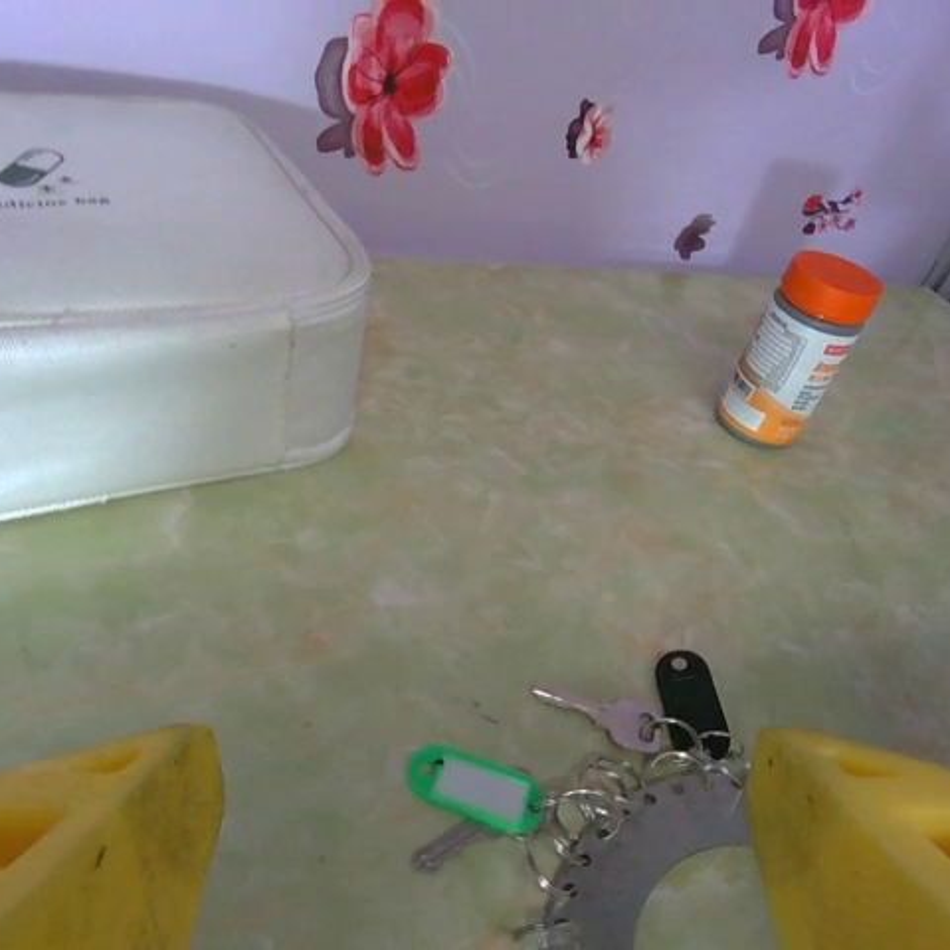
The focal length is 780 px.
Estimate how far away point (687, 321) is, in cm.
59.2
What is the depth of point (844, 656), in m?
0.357
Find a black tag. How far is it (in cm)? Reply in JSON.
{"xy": [689, 693], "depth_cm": 31.7}
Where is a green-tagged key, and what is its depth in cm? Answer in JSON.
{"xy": [475, 788], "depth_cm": 26.9}
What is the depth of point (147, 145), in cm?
39.0
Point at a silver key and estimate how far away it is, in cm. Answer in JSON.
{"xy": [584, 707], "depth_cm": 30.5}
